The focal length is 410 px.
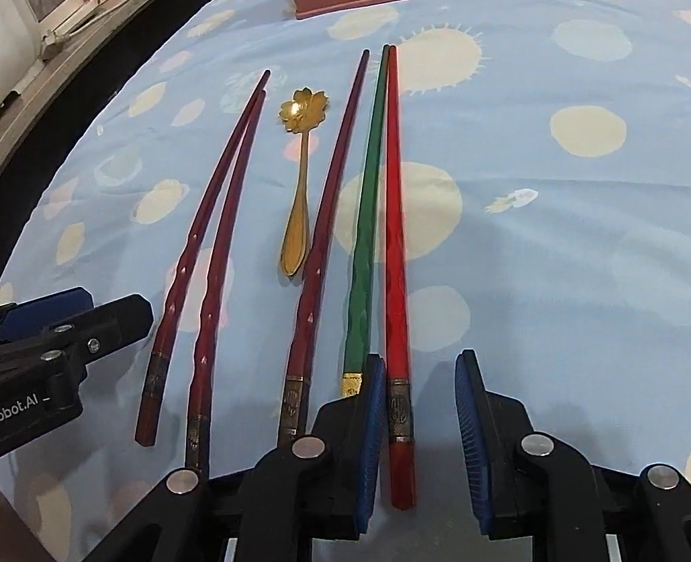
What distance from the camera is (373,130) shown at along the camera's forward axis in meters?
0.19

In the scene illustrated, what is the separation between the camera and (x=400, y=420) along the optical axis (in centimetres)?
12.1

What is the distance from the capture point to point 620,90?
0.15 m

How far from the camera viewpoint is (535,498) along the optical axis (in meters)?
0.06

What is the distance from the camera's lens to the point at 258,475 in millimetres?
72

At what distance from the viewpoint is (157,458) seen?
0.480 feet

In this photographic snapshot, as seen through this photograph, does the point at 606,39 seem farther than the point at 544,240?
Yes

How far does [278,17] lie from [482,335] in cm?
34.3

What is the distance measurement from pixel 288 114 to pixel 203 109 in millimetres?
95

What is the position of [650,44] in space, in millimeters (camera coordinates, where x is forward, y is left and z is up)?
(162, -169, 139)

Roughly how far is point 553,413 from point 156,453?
0.15 meters

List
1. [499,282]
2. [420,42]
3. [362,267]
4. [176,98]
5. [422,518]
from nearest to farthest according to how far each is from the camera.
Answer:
[422,518]
[499,282]
[362,267]
[420,42]
[176,98]

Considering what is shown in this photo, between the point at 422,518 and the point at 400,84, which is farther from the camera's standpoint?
the point at 400,84

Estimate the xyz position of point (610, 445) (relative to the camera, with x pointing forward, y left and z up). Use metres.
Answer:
(0.095, -0.074, -0.049)

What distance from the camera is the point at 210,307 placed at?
0.557ft

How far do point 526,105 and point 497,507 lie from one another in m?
0.17

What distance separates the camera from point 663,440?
0.09 metres

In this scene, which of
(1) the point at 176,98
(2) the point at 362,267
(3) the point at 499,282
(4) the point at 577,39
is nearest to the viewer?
(3) the point at 499,282

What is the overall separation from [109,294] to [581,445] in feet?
0.75

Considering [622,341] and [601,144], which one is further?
[601,144]

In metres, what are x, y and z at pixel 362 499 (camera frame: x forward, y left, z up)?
(0.072, -0.002, -0.041)

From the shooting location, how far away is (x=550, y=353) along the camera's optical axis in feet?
0.38

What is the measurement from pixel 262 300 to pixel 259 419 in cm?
4.8
